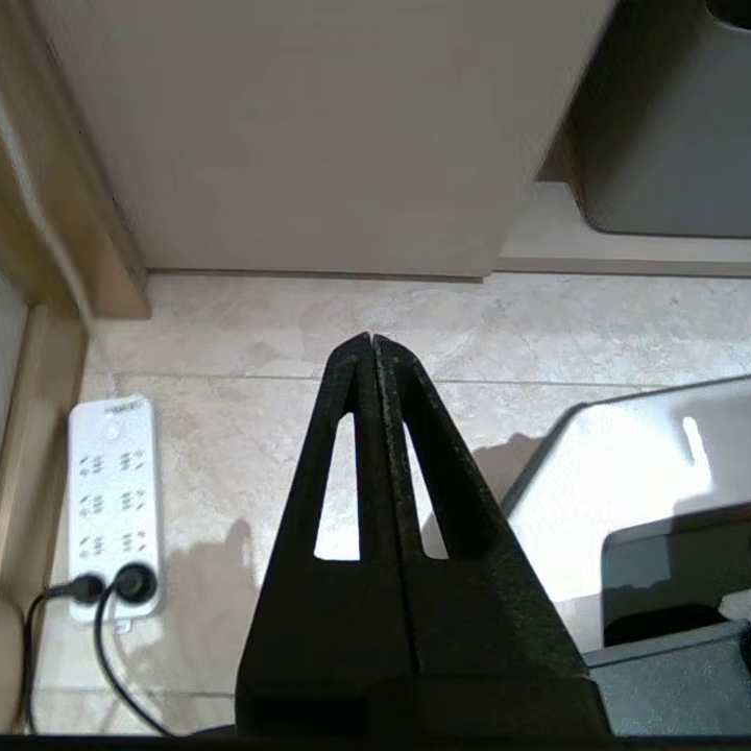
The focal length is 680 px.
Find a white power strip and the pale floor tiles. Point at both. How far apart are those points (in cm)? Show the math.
White power strip: at (115, 506), depth: about 72.6 cm
Pale floor tiles: at (291, 345), depth: about 81.4 cm
Offset in the image plane: about 25.8 cm
Depth offset = 81.4 - 72.6 = 8.8 cm
Total distance = sqrt(offset in the image plane^2 + depth offset^2) = sqrt(25.8^2 + 8.8^2) = 27.3 cm
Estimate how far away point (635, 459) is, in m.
0.481
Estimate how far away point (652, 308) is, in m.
0.820
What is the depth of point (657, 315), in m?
0.816
